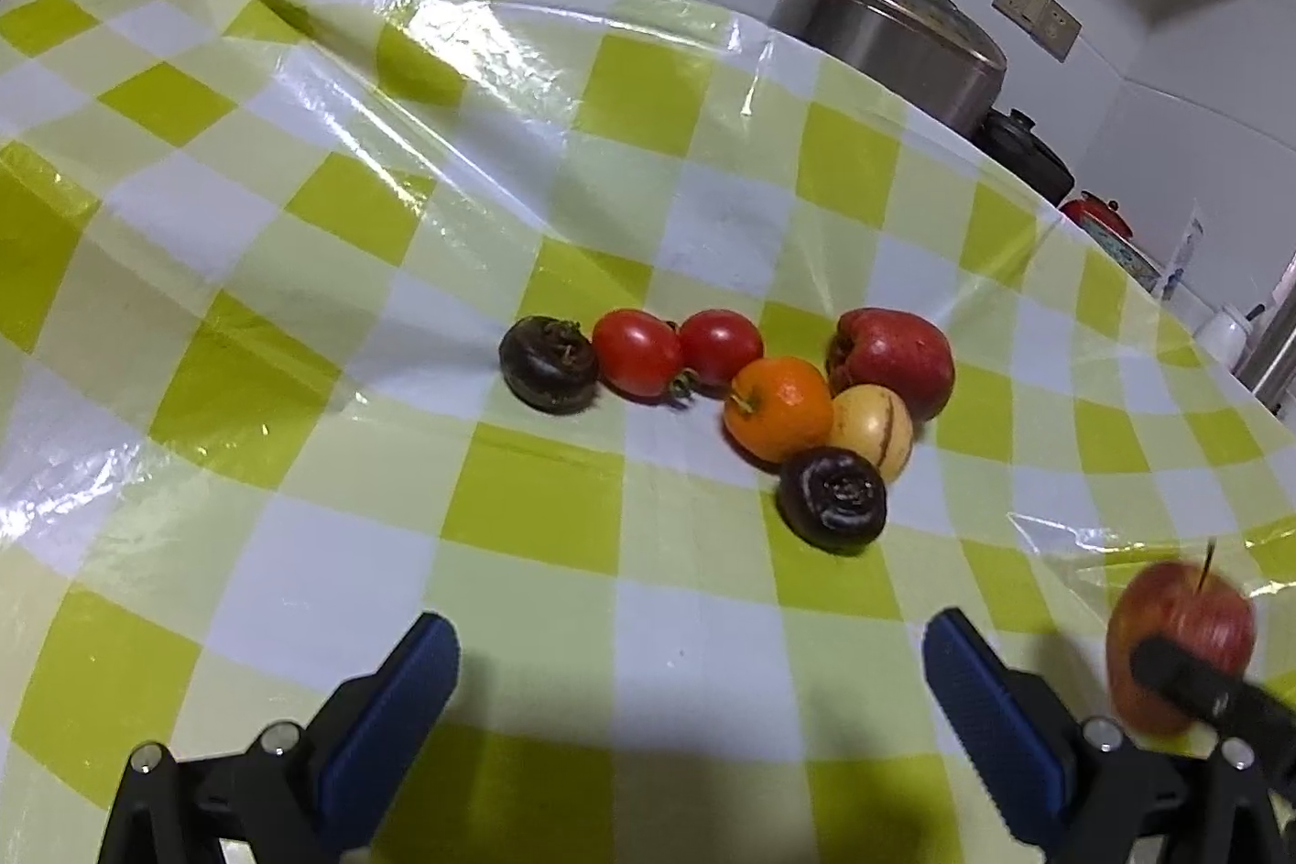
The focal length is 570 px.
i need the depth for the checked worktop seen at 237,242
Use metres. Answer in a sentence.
In camera coordinates, the checked worktop seen at 237,242 has a depth of 0.131 m.
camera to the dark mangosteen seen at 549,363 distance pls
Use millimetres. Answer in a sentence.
The range from the camera to the dark mangosteen seen at 549,363 is 205 mm.
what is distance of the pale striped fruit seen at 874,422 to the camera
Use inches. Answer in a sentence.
The distance from the camera to the pale striped fruit seen at 874,422 is 8.9 in.
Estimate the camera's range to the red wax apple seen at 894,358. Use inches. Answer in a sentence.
The red wax apple seen at 894,358 lies at roughly 9.5 in from the camera.
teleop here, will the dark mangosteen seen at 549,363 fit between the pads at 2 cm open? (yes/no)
no
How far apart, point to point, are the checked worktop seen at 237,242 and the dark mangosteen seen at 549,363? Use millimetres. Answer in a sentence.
Taking depth into account, the checked worktop seen at 237,242 and the dark mangosteen seen at 549,363 are 127 mm apart.
